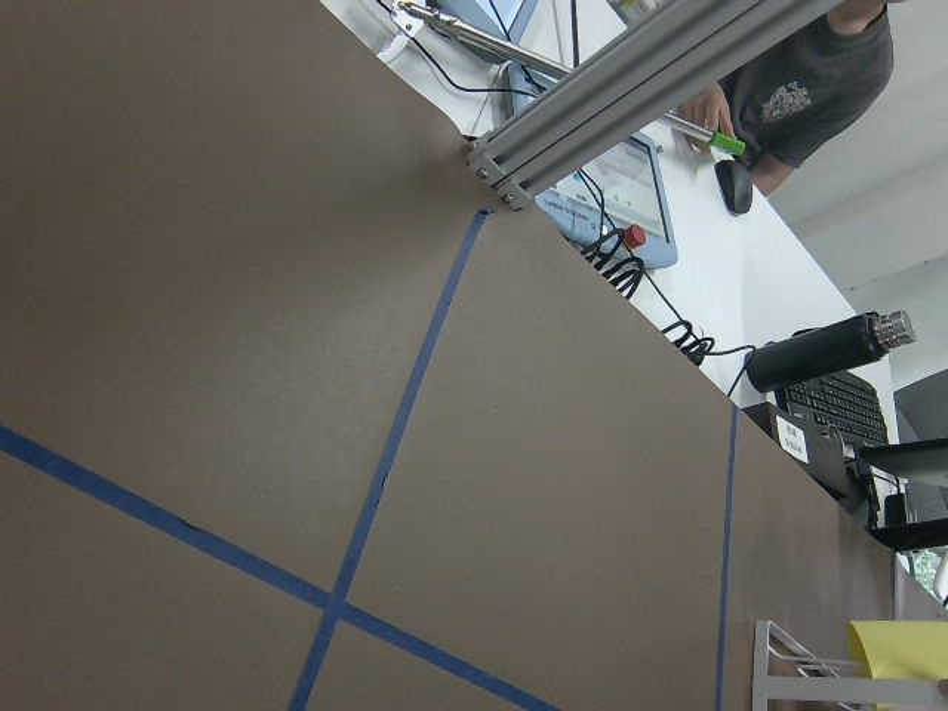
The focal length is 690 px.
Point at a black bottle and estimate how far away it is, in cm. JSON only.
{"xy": [848, 344], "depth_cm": 97.4}
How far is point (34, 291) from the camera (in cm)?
34.0
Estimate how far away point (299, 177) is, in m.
0.47
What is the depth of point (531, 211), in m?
0.64
